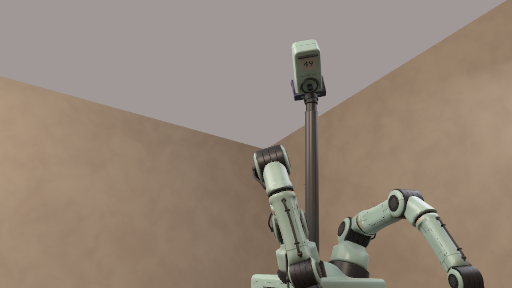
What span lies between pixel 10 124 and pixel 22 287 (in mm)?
1166

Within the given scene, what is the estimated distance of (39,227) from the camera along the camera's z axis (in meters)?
2.80

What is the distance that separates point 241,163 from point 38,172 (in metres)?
2.02

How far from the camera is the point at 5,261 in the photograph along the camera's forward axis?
2588 millimetres

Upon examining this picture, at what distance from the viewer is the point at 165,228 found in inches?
135.34

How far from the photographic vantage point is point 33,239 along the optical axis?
2.75 meters

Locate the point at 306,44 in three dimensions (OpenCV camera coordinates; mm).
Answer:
(191, -376, 1529)

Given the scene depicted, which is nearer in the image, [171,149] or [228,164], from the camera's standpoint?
[171,149]

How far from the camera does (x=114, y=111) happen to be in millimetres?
3599

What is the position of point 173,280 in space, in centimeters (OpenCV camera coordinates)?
(-66.9, 110.7, 328.5)

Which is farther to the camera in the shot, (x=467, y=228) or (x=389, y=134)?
(x=389, y=134)

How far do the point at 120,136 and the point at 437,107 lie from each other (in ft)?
8.70

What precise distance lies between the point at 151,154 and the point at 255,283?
2.51 metres

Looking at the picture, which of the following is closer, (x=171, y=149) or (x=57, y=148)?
(x=57, y=148)

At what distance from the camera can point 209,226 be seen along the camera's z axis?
3.75 m

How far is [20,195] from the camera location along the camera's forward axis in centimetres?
280.9

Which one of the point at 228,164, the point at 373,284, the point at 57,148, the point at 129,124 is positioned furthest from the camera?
the point at 228,164

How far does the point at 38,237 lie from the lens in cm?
277.1

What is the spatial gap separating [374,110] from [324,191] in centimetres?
90.1

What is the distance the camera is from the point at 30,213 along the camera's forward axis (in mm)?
2802

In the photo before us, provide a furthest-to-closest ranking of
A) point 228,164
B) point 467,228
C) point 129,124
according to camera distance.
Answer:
point 228,164 > point 129,124 > point 467,228

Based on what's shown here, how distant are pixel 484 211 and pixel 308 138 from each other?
6.263ft

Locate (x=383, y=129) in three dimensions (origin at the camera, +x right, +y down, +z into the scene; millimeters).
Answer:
(1121, -127, 3561)
